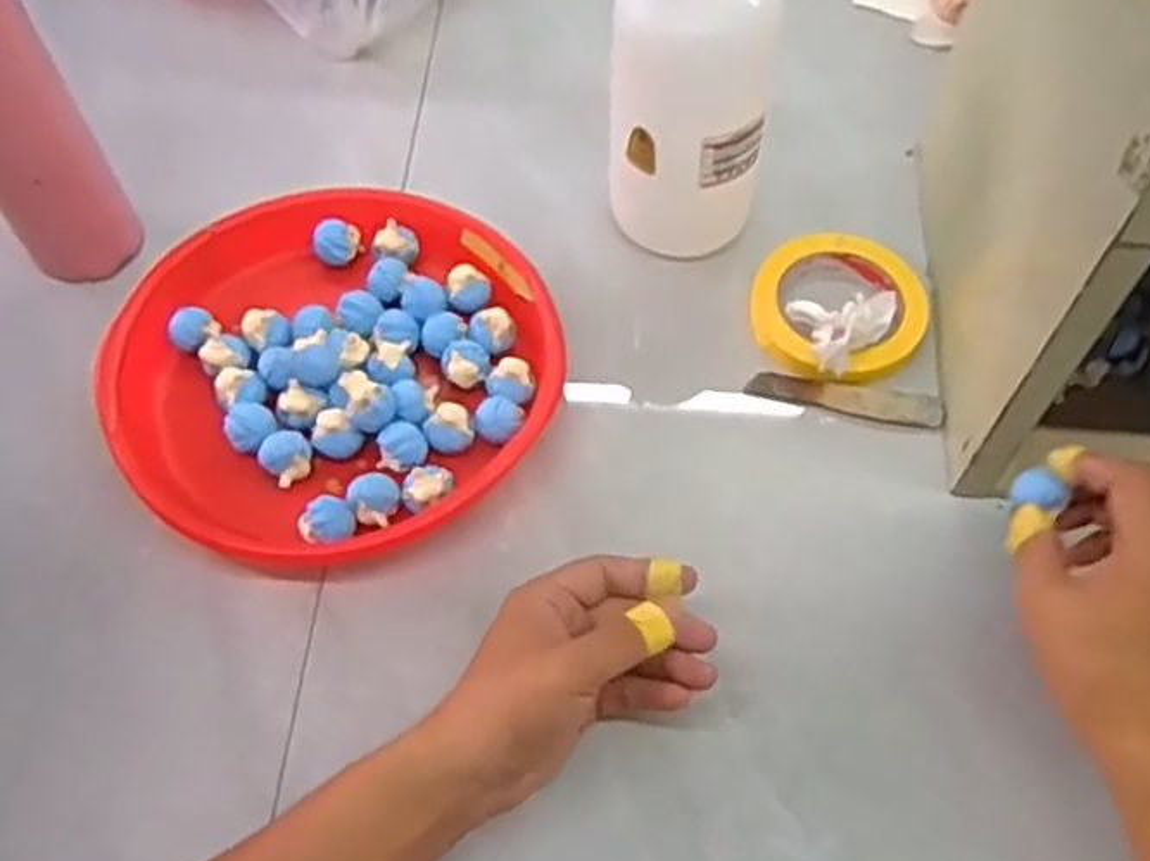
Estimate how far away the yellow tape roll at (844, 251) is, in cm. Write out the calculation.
Edges: (748, 307), (930, 307)
Physical size ≈ 11.6 cm
Size in pixels = 930 - 748 = 182 px
Focal length ≈ 1030 px
Distance = focal length × physical size / size in pixels = 1030 × 11.6 / 182 = 65.6 cm
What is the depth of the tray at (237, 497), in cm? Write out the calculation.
Edges: (95, 379), (566, 379)
Physical size ≈ 27.8 cm
Size in pixels = 566 - 95 = 471 px
Distance = focal length × physical size / size in pixels = 1030 × 27.8 / 471 = 60.8 cm
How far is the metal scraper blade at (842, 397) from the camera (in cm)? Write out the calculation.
Edges: (746, 384), (943, 416)
Physical size ≈ 12.3 cm
Size in pixels = √((943 - 746)² + (416 - 384)²) = 200 px
Distance = focal length × physical size / size in pixels = 1030 × 12.3 / 200 = 63.3 cm
